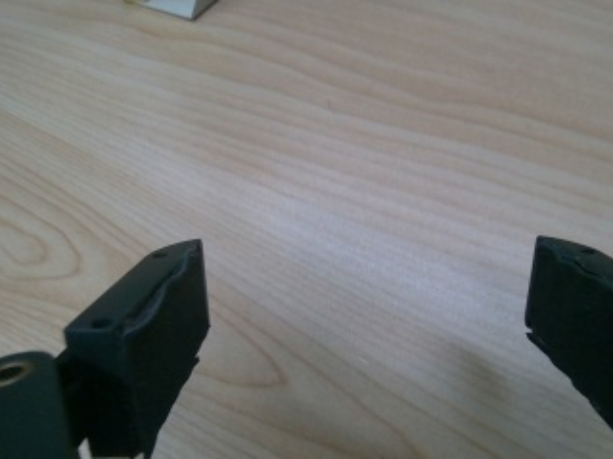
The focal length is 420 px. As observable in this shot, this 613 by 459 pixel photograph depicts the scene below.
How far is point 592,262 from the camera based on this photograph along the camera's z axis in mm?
73

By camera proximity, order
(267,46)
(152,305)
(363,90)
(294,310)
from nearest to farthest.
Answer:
(152,305) < (294,310) < (363,90) < (267,46)

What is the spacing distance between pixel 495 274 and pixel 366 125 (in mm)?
74

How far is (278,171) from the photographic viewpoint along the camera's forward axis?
0.150 m

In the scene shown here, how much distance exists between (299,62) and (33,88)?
11.6cm

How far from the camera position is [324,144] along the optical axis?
0.156 metres

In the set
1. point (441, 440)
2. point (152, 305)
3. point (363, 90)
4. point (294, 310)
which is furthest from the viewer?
point (363, 90)

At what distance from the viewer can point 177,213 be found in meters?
0.144

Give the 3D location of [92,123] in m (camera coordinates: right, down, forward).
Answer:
(-0.085, -0.043, 0.172)

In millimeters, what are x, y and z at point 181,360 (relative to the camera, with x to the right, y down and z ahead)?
(-23, 24, 78)

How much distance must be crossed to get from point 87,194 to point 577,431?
16.6 centimetres

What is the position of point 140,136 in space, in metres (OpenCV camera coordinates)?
(-0.064, -0.036, 0.165)

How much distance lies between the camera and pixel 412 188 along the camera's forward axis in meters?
0.142

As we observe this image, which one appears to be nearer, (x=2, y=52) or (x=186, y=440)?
(x=186, y=440)

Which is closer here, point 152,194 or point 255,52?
point 152,194

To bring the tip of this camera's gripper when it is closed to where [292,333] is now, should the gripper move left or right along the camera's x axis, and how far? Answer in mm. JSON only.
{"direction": "left", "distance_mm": 20}

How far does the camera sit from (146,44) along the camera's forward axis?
198mm

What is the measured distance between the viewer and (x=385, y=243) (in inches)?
5.15

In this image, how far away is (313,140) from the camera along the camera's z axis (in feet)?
0.516

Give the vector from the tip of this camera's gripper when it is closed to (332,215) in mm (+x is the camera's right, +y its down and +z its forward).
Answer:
(-7, -11, 27)

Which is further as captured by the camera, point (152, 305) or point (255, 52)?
point (255, 52)

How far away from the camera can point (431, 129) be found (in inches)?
6.13

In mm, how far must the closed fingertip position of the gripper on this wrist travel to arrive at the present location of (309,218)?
32

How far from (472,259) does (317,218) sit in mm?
51

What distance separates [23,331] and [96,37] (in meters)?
0.146

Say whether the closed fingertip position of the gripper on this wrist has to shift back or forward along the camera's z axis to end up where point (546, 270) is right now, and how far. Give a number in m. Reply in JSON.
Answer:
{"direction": "back", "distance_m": 0.030}

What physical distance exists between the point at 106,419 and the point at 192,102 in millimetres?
138
